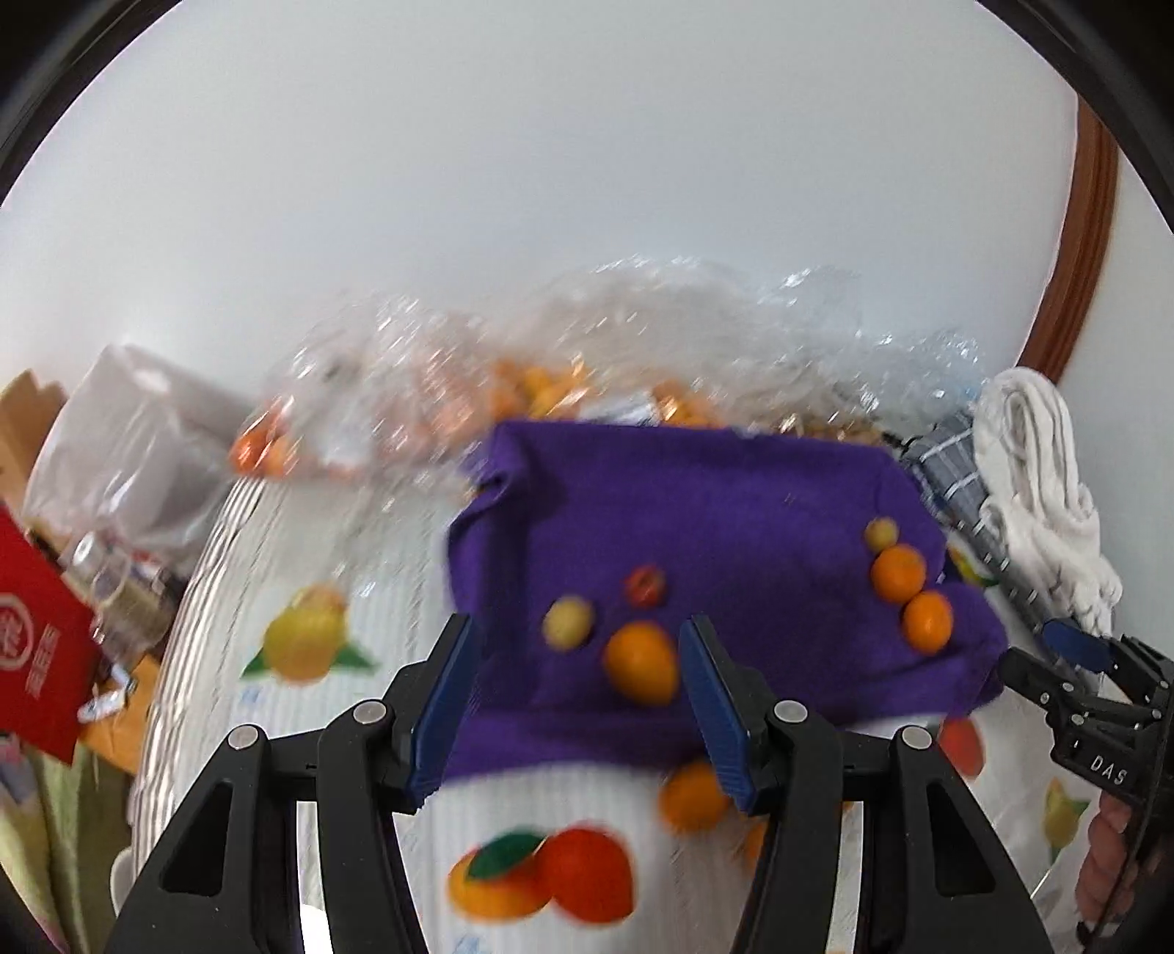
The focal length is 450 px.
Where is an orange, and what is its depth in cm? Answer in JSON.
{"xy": [640, 661], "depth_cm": 19.6}
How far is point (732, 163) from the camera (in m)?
0.275
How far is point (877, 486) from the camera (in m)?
0.320
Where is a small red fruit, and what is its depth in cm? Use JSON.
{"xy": [644, 584], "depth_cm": 23.8}
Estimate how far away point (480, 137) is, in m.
0.254
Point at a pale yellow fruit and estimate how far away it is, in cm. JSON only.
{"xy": [567, 621], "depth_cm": 21.6}
